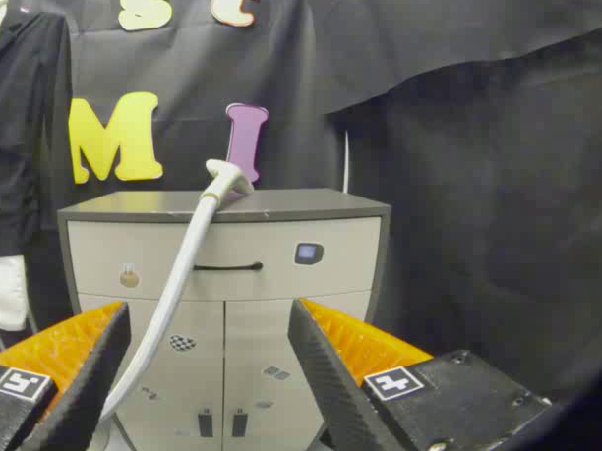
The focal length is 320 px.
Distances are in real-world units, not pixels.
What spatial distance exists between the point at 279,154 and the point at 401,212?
18.33 inches

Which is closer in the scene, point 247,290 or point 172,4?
point 247,290

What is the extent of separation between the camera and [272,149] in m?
1.01

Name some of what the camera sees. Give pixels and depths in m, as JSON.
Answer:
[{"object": "grey cabinet", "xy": [331, 275], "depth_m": 0.500}]

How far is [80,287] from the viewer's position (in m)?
0.41

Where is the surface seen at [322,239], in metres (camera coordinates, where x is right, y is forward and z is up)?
(0.033, 0.478, -0.024)

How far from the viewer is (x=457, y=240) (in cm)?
58.7

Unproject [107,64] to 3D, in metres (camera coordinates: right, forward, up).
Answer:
(-0.597, 0.749, 0.593)

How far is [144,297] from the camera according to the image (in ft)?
1.44

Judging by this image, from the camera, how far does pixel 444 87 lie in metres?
0.55

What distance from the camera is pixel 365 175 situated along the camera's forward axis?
36.59 inches

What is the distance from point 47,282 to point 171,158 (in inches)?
22.50

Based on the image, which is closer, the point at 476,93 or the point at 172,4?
the point at 476,93

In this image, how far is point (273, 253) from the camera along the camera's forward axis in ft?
1.53

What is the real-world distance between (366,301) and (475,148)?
0.37 metres

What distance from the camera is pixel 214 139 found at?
0.94m

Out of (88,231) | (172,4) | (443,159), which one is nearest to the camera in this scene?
(88,231)

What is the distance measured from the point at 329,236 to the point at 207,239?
18.0 cm
